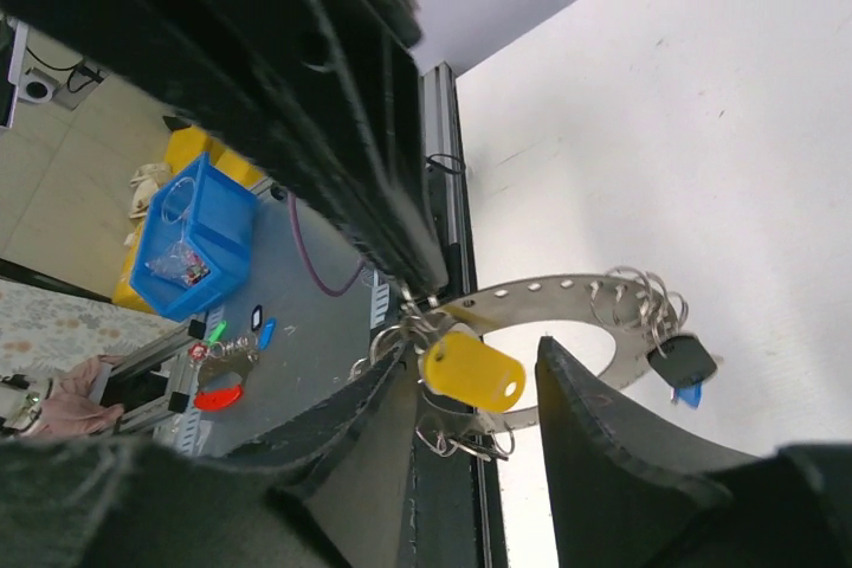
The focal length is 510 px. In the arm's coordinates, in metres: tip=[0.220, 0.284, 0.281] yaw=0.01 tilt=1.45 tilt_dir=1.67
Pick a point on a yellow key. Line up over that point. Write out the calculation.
Yellow key: at (471, 373)
Spot straight below the gripper: (700, 488)
Offset right in the picture ≈ -0.019 m
Offset up in the picture ≈ 0.005 m
Picture right, in the arm's axes = (cos(yaw), sin(yaw)) = (cos(0.01), sin(0.01)) = (1.000, 0.010)
Picture up, in the arm's axes = (-sin(yaw), cos(yaw)) = (-0.010, 1.000)
Move = offset right × picture right + offset up × picture up = -0.019 × (1.000, 0.010) + 0.005 × (-0.010, 1.000) = (-0.019, 0.005) m
Goal = tip + move = (0.220, 0.284) + (-0.019, 0.005) = (0.201, 0.289) m
Distance to move = √((-0.019)² + 0.005²) = 0.01965 m
Lined up before the move (within 0.02 m)? 0.01965 < 0.02, so yes
